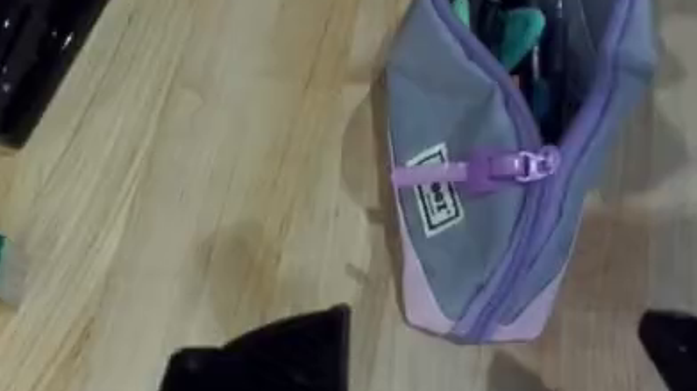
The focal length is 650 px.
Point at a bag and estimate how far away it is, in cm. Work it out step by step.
Position in the image: (472, 214)
Endpoints: (386, 144), (610, 144)
Apparent size = 610 - 386 = 224 px
True size ≈ 10.2 cm
Distance from the camera = focal length * true size / apparent size = 650 * 10.2 / 224 = 29.6 cm
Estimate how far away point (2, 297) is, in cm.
28.9
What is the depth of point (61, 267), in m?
0.316
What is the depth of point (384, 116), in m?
0.362
